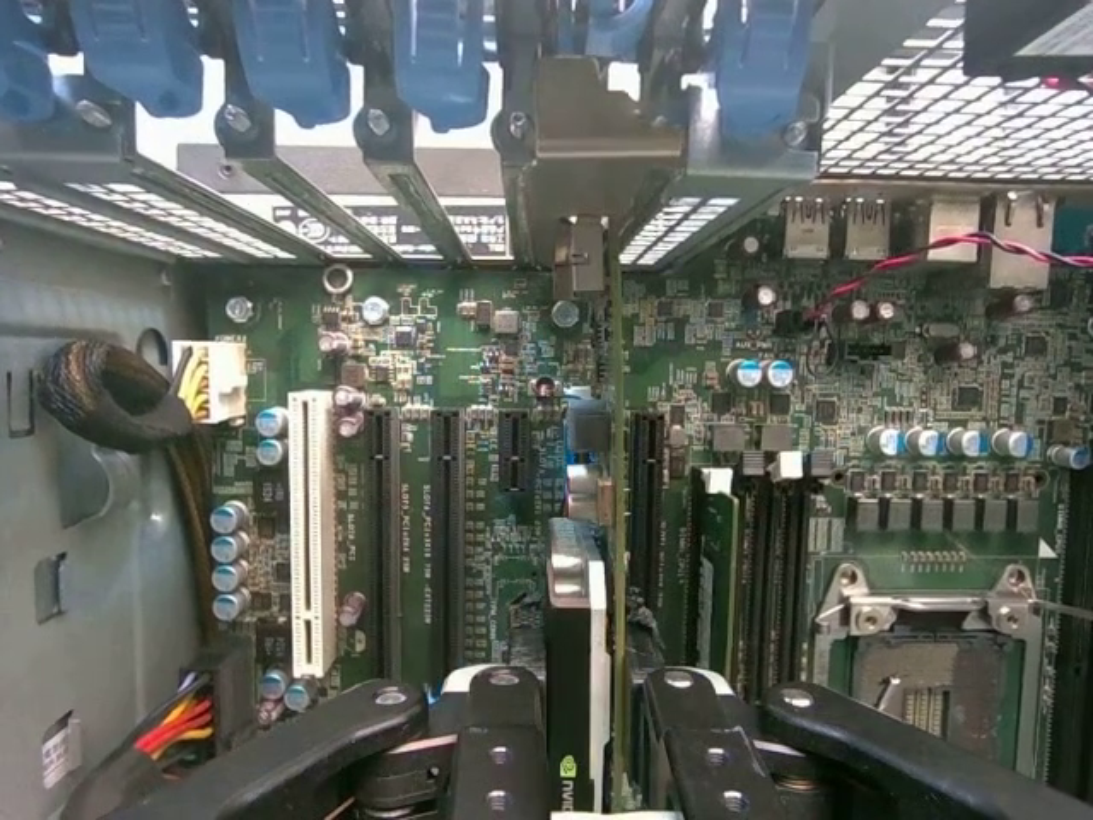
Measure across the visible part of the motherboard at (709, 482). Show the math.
Real size ≈ 27.3 cm
Edges: (217, 448), (1067, 507)
Size in the image = sqrt((1067 - 217)^2 + (507 - 448)^2) = 852 px
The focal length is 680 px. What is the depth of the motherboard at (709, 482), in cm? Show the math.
Depth = focal length * real size / size in the image = 680 * 27.3 / 852 = 21.8 cm
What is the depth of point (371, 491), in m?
0.21
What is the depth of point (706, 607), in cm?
20.3
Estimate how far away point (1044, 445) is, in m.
0.21
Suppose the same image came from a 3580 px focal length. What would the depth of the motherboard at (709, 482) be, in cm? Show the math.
Depth = focal length * real size / size in the image = 3580 * 27.3 / 852 = 114.7 cm
